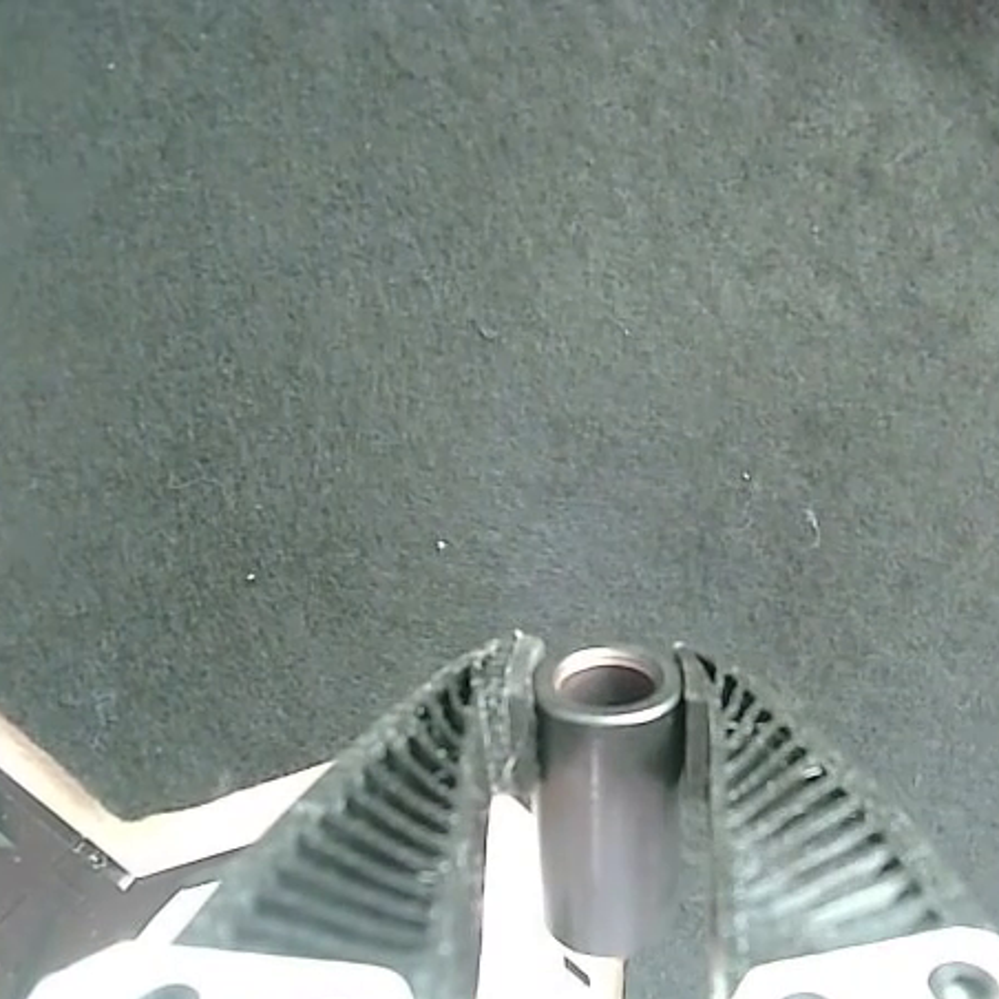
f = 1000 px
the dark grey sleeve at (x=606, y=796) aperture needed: 1.8 centimetres
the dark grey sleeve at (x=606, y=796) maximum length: 4.1 centimetres
